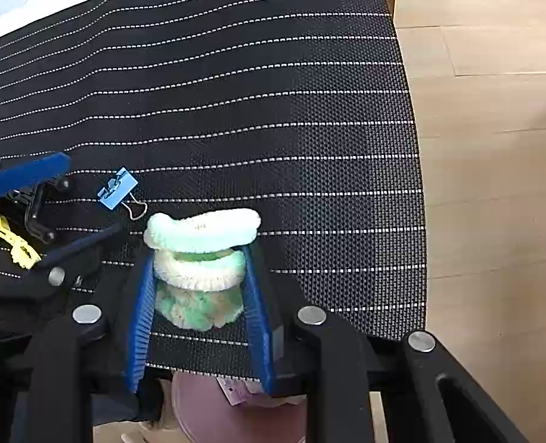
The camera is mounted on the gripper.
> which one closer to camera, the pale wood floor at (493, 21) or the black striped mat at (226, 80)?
black striped mat
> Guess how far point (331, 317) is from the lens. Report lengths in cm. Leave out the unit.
9
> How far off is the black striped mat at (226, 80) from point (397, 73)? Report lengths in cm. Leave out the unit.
11
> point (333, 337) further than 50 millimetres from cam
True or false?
True
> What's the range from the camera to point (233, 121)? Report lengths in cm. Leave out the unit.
21
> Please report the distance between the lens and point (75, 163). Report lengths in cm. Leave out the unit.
23
